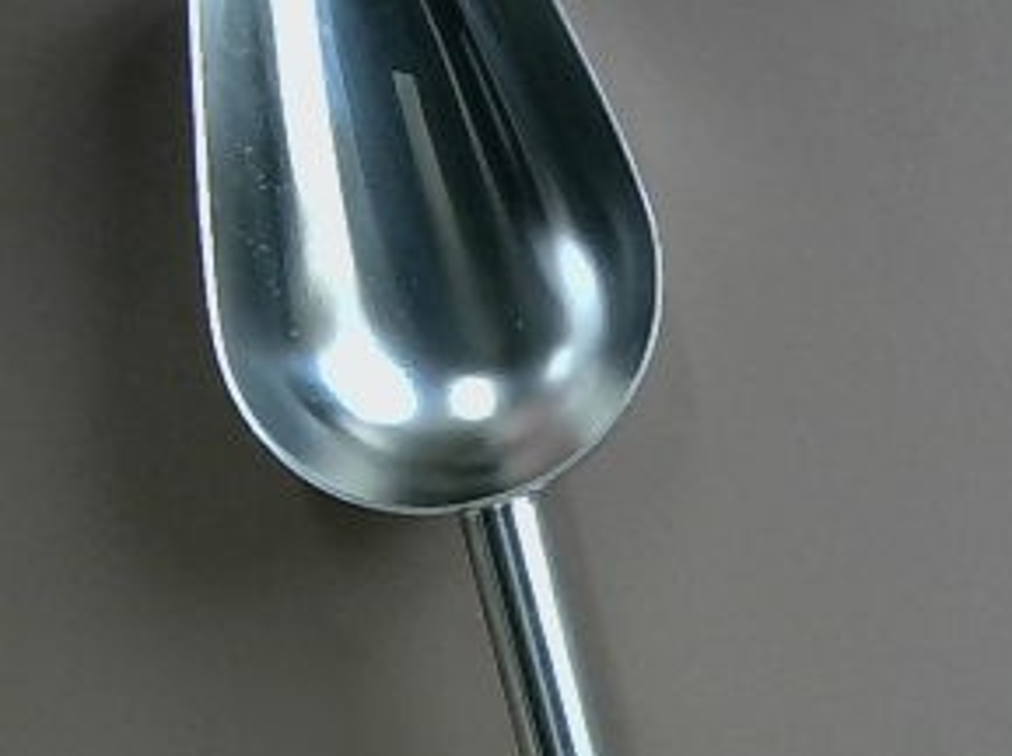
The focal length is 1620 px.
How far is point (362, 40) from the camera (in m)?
0.36
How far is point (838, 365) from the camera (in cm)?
38.6
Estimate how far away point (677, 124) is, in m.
0.38
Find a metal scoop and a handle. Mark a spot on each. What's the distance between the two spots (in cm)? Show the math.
Metal scoop: pixel (428, 239), depth: about 36.0 cm
Handle: pixel (506, 537), depth: about 34.4 cm
Difference in the image plane: about 6.9 cm
Depth difference = 36.0 - 34.4 = 1.6 cm
Straight-line distance = sqrt(difference in the image plane^2 + depth difference^2) = sqrt(6.9^2 + 1.6^2) = 7.1 cm
